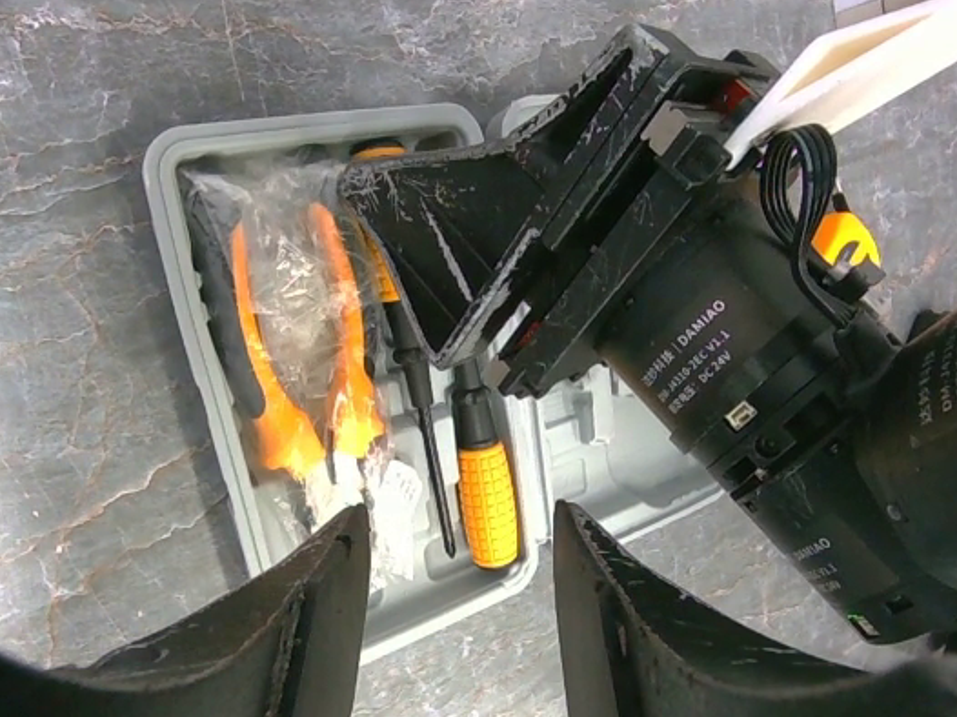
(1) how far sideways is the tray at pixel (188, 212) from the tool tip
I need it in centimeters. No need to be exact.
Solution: 8 cm left
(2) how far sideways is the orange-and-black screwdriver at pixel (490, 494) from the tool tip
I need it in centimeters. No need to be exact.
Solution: 1 cm right
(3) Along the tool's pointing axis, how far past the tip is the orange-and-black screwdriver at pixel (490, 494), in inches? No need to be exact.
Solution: approximately 4 in
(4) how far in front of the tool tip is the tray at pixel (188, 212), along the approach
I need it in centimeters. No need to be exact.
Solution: approximately 11 cm
